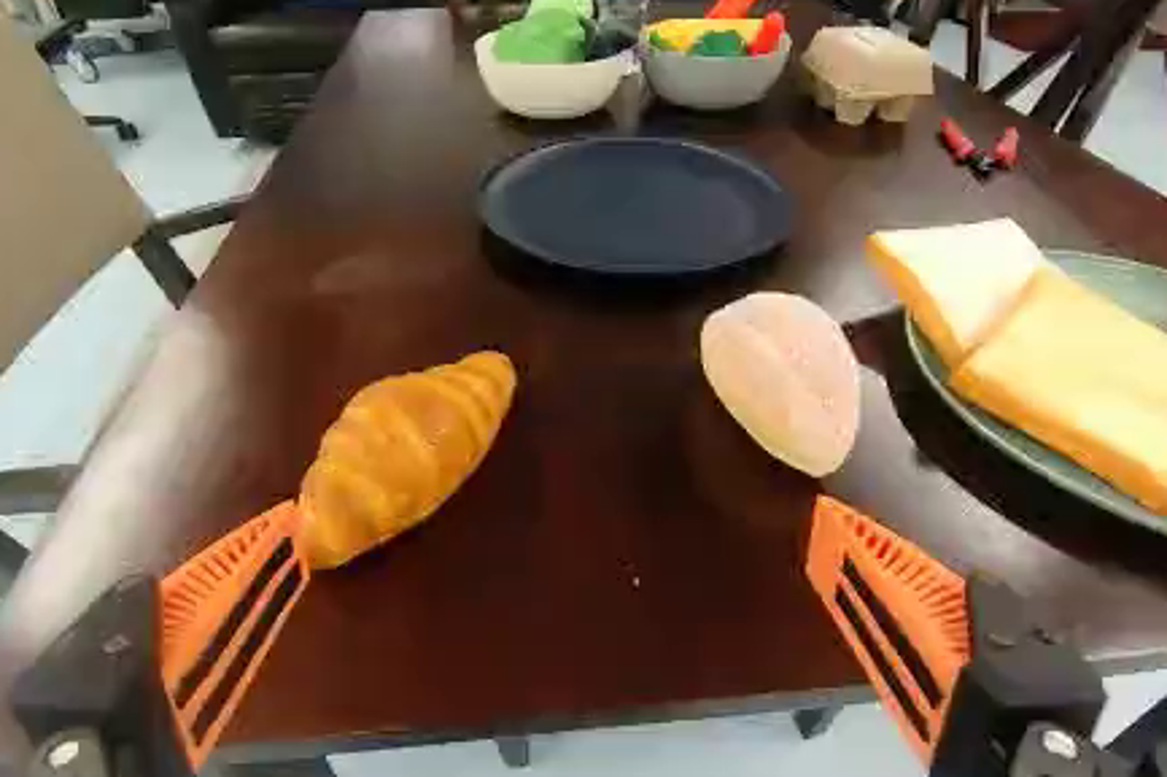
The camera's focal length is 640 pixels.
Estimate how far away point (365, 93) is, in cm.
76.9
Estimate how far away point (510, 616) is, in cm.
26.5
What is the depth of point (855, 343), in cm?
40.1
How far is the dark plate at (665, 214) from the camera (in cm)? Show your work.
Real span ≈ 24.5 cm
Endpoints: (481, 214), (791, 214)
Span in the image = 791 - 481 = 310 px
Depth = focal length · real span / span in the image = 640 · 24.5 / 310 = 50.6 cm
